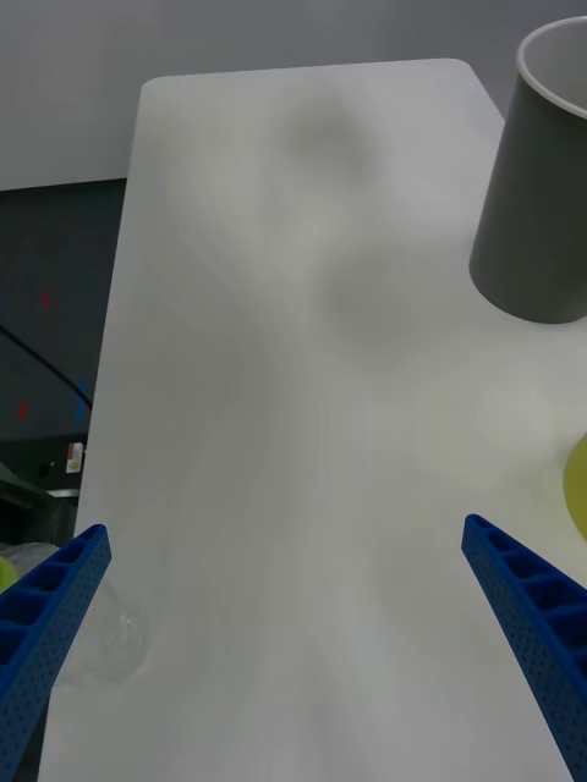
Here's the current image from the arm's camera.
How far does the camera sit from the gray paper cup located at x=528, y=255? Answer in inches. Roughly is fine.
19 in

